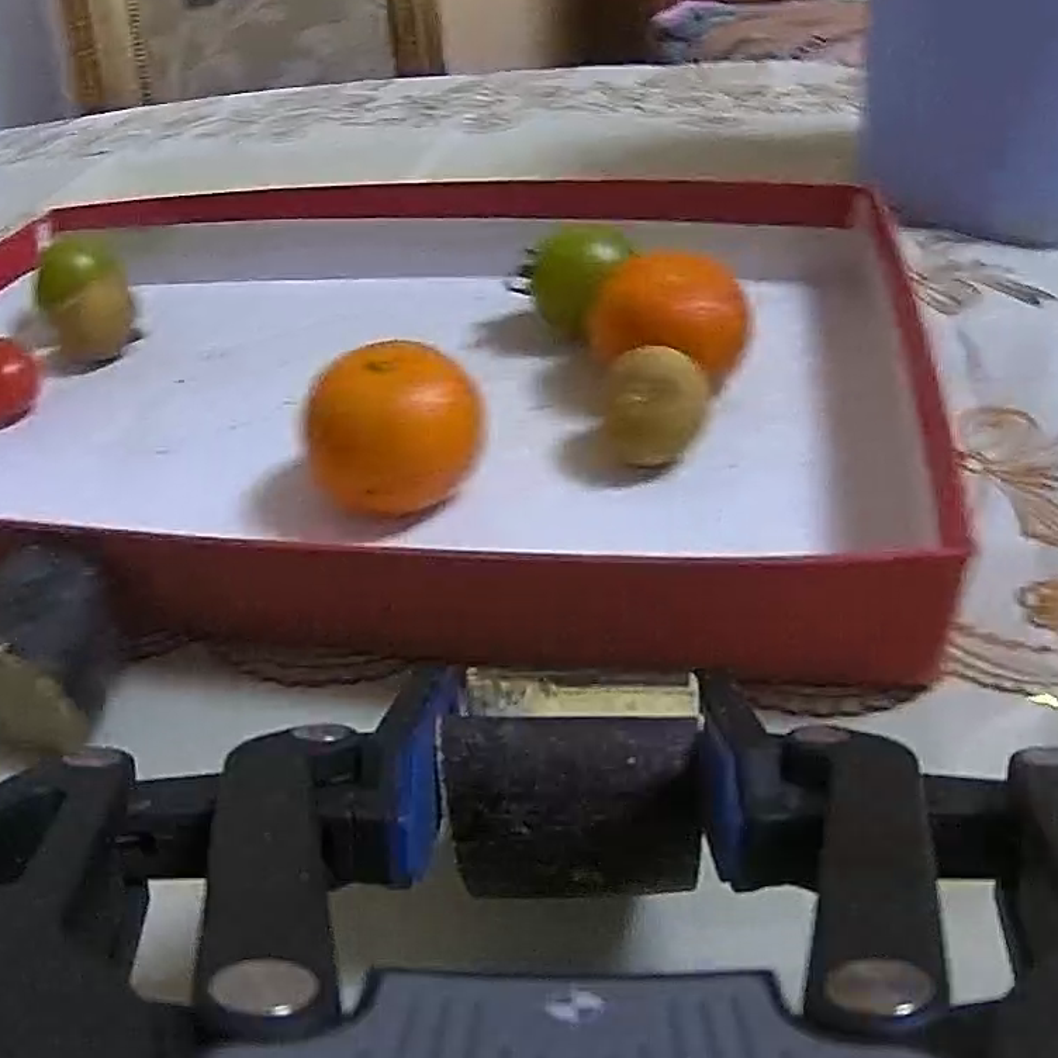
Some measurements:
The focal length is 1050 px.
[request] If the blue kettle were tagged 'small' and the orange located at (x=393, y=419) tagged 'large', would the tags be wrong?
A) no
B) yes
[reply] B
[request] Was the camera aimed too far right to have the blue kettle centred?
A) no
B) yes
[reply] A
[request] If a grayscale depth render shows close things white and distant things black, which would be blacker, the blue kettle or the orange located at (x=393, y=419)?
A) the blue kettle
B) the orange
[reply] A
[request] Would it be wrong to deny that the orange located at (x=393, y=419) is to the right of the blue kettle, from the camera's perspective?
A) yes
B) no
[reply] B
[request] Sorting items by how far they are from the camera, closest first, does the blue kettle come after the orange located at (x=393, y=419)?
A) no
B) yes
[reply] B
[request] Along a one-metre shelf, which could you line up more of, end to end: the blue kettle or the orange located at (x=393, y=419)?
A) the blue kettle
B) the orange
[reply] B
